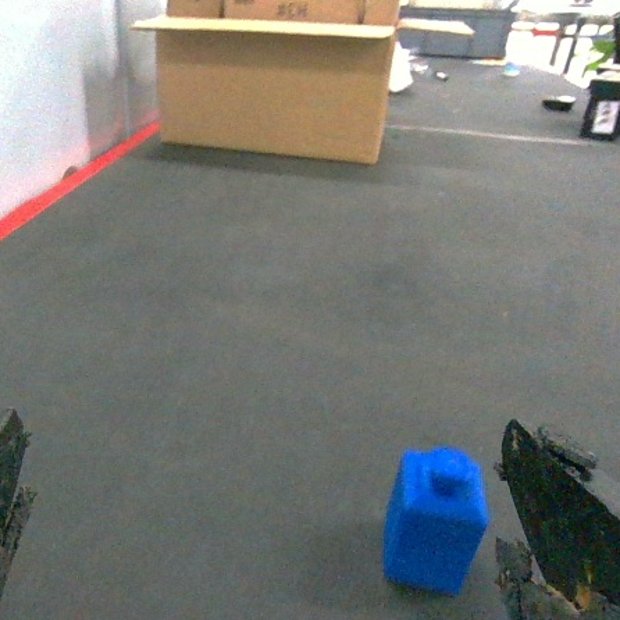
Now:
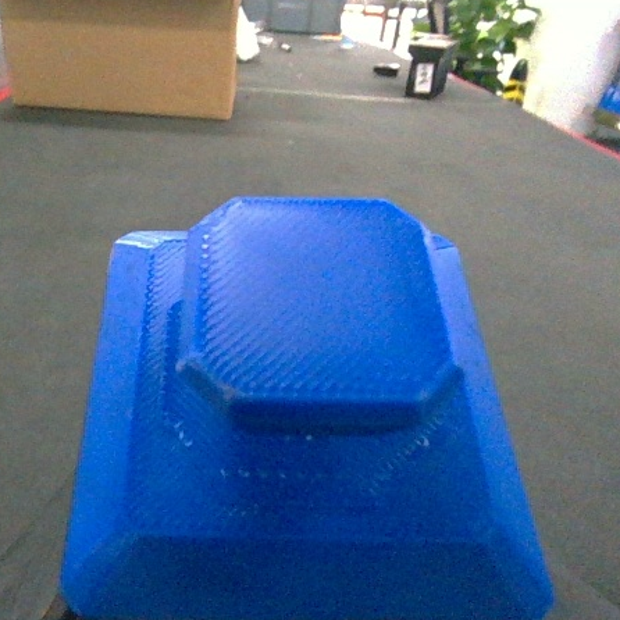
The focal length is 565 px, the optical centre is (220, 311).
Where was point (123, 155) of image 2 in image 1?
[262, 202]
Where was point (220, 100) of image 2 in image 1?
[367, 144]
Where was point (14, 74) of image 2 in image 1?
[165, 114]
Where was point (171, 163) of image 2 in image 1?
[311, 214]
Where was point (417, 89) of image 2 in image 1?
[596, 130]
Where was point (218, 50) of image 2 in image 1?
[369, 93]
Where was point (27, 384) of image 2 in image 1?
[146, 467]
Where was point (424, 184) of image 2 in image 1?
[599, 252]
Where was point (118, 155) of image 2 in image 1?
[258, 202]
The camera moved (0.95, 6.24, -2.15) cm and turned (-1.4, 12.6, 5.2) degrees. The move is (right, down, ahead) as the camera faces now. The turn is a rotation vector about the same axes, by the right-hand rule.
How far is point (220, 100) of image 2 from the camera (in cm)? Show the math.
In image 1: (367, 144)
Lens distortion: small
With the camera's turn undone = (367, 144) rotated by (1.4, -12.6, -5.2) degrees = (225, 127)
Disparity in y = 127 - 100 = 27 px
Pixels from centre = 127 - 311 = -184 px
Depth = (focal length × move down - pixels from centre × move ahead) / disparity = (565 × 6.24 - (-184) × (-2.15)) / 27 = (3525.6 - 395.6) / 27 = 3130 / 27 = 115.9 cm
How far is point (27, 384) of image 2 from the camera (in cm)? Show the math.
In image 1: (146, 467)
Lens distortion: small
With the camera's turn undone = (146, 467) rotated by (1.4, -12.6, -5.2) degrees = (30, 472)
Disparity in y = 472 - 384 = 88 px
Pixels from centre = 472 - 311 = 161 px
Depth = (focal length × move down - pixels from centre × move ahead) / disparity = (565 × 6.24 - 161 × (-2.15)) / 88 = (3525.6 - (-346.15)) / 88 = 3871.75 / 88 = 44.0 cm
